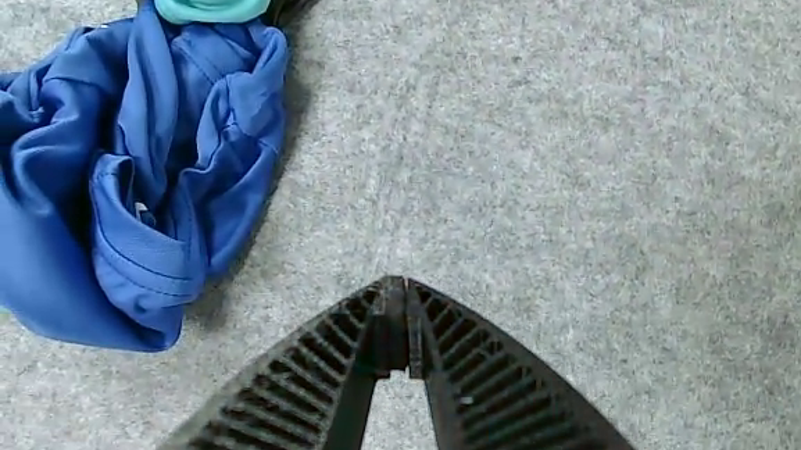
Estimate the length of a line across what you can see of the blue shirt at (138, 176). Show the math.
Physical span ≈ 15.7 cm
Endpoints: (131, 348), (146, 0)
Apparent span = sqrt((146 - 131)^2 + (348 - 0)^2) = 348 px
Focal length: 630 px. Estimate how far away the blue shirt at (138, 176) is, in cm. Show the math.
Distance = focal length * physical span / apparent span = 630 * 15.7 / 348 = 28.4 cm
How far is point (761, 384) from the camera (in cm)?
28.2
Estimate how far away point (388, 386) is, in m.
0.303
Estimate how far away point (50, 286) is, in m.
0.253
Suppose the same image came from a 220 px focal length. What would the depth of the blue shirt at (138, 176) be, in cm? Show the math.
Distance = focal length * physical span / apparent span = 220 * 15.7 / 348 = 9.9 cm
